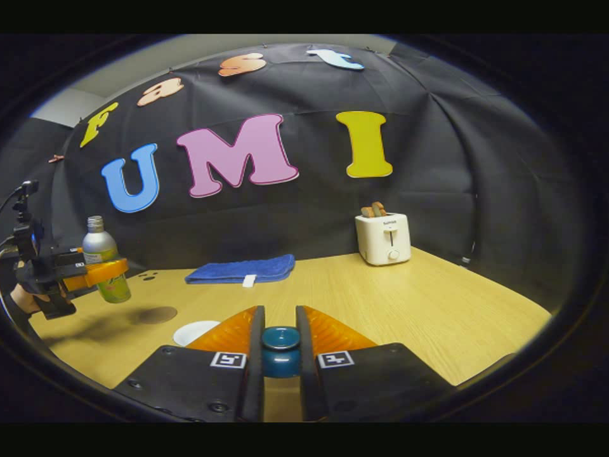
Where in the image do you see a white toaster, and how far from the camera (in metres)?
(383, 238), 0.493 metres

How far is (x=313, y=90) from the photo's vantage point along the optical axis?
18.84 inches

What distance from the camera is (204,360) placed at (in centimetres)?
5.5

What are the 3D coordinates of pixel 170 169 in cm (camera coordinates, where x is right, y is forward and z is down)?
(-43.9, 53.8, -23.3)

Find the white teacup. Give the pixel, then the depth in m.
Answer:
(195, 332), 0.223 m

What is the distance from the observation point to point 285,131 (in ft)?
1.735

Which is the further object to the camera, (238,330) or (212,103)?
(212,103)

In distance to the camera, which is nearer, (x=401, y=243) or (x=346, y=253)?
(x=401, y=243)

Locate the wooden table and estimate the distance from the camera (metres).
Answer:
(430, 317), 0.245 metres

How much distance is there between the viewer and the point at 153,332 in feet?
0.837

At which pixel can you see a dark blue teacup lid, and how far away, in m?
[280, 352], 0.086 m

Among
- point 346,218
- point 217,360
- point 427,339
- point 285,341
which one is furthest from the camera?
point 346,218

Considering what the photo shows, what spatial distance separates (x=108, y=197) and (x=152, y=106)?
18.29 inches

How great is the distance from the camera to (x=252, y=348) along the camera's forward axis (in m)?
0.078

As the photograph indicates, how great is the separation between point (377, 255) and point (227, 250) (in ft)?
1.631

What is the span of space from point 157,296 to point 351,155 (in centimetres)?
75.5

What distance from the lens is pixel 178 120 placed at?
0.474m

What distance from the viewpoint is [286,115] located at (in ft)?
1.672

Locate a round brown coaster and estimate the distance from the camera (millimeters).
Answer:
[156,314], 330 millimeters

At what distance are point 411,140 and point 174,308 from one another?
2.878 feet

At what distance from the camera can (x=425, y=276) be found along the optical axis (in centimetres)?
40.0

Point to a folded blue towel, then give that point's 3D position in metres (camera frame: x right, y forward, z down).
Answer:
(242, 270), at (-0.199, 0.610, 0.152)

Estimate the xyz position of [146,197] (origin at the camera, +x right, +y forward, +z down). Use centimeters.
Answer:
(-56.7, 55.9, -13.5)
